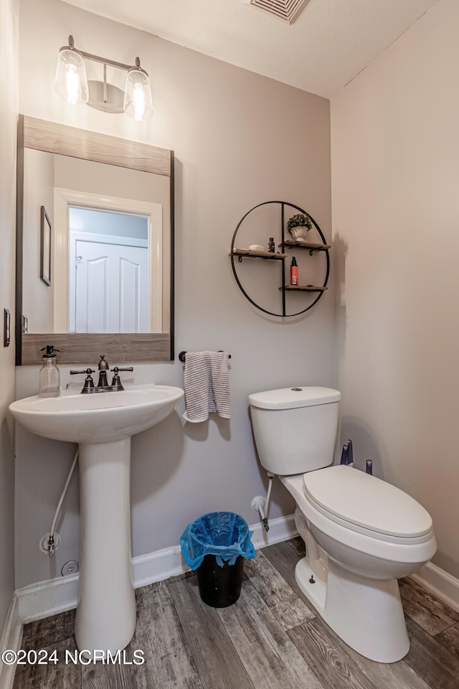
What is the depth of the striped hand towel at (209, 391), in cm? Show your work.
Edges: (206, 351), (205, 421)
True size: about 31.2 cm
Apparent size = sqrt((206 - 205)^2 + (421 - 351)^2) = 70 px
Focal length: about 330 px
Distance = focal length * true size / apparent size = 330 * 31.2 / 70 = 147.1 cm
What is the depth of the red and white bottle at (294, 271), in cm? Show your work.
Edges: (293, 256), (294, 286)
True size: about 15.3 cm
Apparent size = sqrt((294 - 293)^2 + (286 - 256)^2) = 30 px
Distance = focal length * true size / apparent size = 330 * 15.3 / 30 = 168.3 cm
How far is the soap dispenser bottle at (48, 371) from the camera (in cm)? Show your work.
Edges: (49, 345), (49, 397)
True size: about 19.7 cm
Apparent size = 397 - 345 = 52 px
Distance = focal length * true size / apparent size = 330 * 19.7 / 52 = 125.0 cm
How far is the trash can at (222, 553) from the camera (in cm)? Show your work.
Edges: (219, 511), (219, 608)
True size: about 37.9 cm
Apparent size = 608 - 511 = 97 px
Distance = focal length * true size / apparent size = 330 * 37.9 / 97 = 128.9 cm
